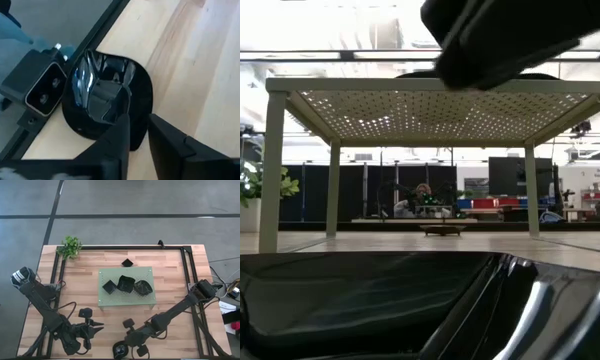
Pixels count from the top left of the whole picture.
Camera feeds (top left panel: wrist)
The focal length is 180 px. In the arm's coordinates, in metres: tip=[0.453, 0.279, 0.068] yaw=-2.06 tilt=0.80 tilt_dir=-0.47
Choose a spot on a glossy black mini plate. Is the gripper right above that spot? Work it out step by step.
Glossy black mini plate: at (107, 99)
Spot straight below the gripper: (139, 139)
Gap right in the image ~ -0.029 m
Gap up in the image ~ 0.037 m
Image right, in the arm's axes = (cos(yaw), sin(yaw)) = (cos(-2.06), sin(-2.06)) = (-0.470, -0.883)
Image up, in the arm's axes = (-sin(yaw), cos(yaw)) = (0.883, -0.470)
Move = gap right * image right + gap up * image up = -0.029 * (-0.470, -0.883) + 0.037 * (0.883, -0.470) = (0.046, 0.008) m
New position = tip + move = (0.453, 0.279) + (0.046, 0.008) = (0.499, 0.287) m
Distance to move = sqrt(0.046**2 + 0.008**2) = 0.047 m
Lined up (within 0.02 m)? 0.047 >= 0.02, so no
